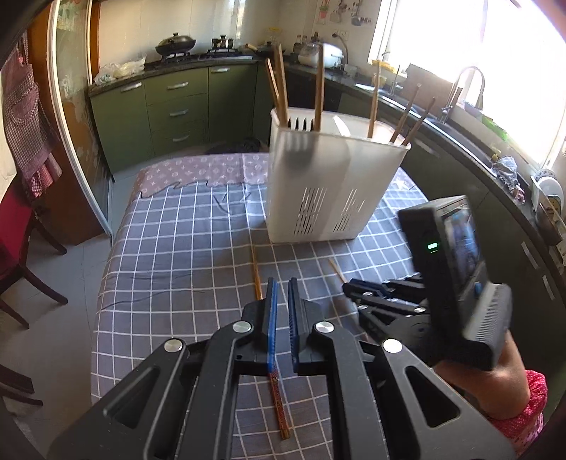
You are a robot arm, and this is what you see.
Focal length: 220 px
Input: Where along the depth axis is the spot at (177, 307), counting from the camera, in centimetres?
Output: Around 21.4 centimetres.
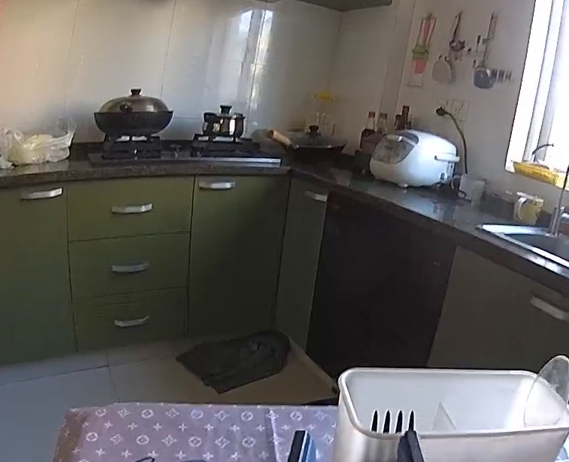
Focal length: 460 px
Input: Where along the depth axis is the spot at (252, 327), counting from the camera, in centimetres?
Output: Around 201.8 centimetres.
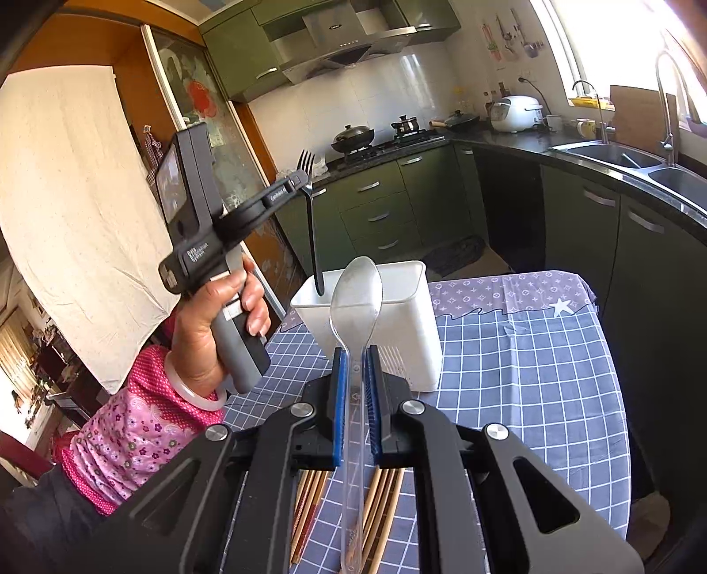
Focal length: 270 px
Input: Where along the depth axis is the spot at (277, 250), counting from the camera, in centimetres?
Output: Around 169.6 centimetres.
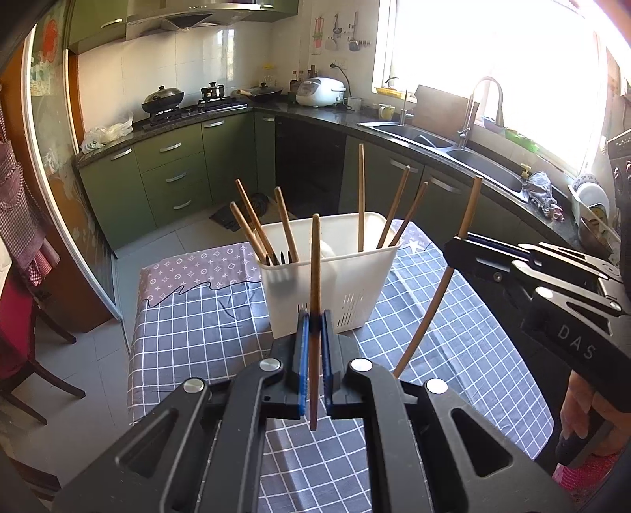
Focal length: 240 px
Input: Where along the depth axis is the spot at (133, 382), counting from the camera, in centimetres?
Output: Around 24.4 centimetres.
